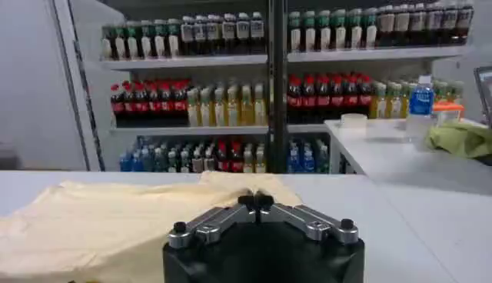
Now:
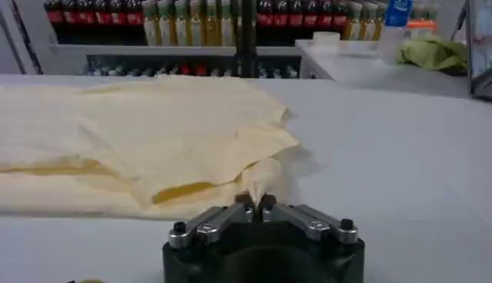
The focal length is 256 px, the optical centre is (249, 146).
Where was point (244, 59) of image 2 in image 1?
[276, 136]
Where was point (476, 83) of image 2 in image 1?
out of view
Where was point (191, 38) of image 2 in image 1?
[228, 119]
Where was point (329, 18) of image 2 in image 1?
[355, 98]
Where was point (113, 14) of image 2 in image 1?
[163, 103]
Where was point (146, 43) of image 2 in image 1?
[189, 124]
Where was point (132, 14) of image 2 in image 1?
[178, 102]
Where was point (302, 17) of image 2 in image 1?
[329, 98]
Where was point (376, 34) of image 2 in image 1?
[403, 111]
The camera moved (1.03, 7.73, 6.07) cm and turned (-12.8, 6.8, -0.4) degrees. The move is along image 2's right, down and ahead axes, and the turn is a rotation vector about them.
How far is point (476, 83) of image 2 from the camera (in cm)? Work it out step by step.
Match in image 1: out of view, so can't triangulate
Depth ≈ 49.1 cm
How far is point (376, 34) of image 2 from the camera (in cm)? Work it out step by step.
Match in image 1: (403, 111)
Lens distortion: small
Without the rotation = (403, 111) rotated by (12.8, -6.8, 0.4) degrees = (372, 55)
Shift in y = 55 - 34 = 21 px
Pixels from centre = 55 - 146 = -91 px
Depth = (focal length × move down - pixels from centre × move ahead) / shift = (256 × 7.73 - (-91) × 6.07) / 21 = (1978.88 - (-552.37)) / 21 = 2531.25 / 21 = 120.5 cm
